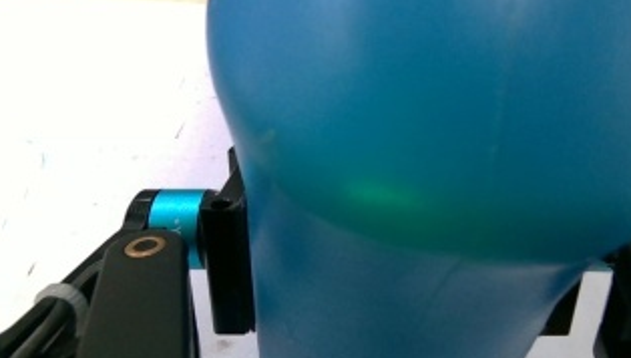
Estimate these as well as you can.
camera range to point [29, 177]: 239 mm
farther from camera (point [240, 252] vs point [103, 192]): point [103, 192]
point [577, 344] depth: 181 mm
dist point [240, 252] to point [153, 282]: 26 mm
foreground pick, point [153, 282] vs point [117, 186]: point [153, 282]
point [274, 103] range from camera: 49 mm
